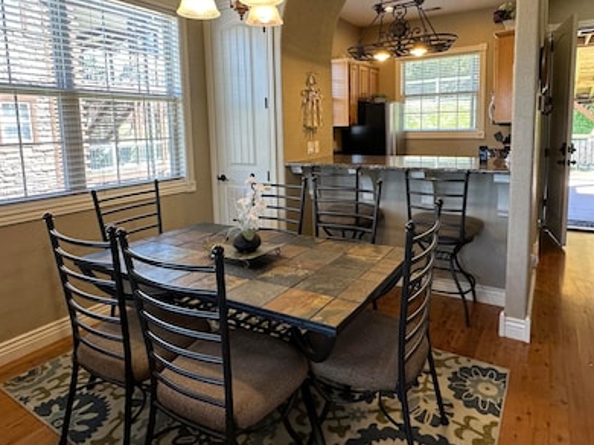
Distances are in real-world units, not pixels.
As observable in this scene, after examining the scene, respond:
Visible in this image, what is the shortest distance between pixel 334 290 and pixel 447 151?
16.9ft

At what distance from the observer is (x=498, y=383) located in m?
2.18

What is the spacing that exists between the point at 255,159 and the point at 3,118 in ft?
5.64

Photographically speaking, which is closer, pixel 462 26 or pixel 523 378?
pixel 523 378

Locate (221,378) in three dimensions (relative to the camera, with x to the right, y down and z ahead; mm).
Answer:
(-255, 524, 1488)

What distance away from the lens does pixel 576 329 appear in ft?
8.73

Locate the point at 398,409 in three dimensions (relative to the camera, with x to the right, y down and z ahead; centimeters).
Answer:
(49, 87, 203)

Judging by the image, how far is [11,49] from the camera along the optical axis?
2.31 m

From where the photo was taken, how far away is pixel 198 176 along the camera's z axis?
11.8 ft

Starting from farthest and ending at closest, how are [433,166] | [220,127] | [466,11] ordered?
[466,11]
[220,127]
[433,166]

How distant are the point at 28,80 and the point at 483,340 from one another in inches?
127

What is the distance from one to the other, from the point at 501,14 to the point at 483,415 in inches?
124

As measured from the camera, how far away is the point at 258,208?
1.87m

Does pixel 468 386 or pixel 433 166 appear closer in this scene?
pixel 468 386

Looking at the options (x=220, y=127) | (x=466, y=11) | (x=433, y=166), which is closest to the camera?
(x=433, y=166)

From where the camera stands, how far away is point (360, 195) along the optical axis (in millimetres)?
3467

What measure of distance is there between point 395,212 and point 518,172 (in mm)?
1125

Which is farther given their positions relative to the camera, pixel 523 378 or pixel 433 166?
pixel 433 166

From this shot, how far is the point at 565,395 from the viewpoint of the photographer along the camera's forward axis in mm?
2071

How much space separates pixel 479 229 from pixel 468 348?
2.65 ft

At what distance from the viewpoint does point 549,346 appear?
2495 mm

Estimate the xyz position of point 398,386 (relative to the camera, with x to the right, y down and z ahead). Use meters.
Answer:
(0.37, 0.57, 1.52)

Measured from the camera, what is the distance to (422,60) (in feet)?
19.5
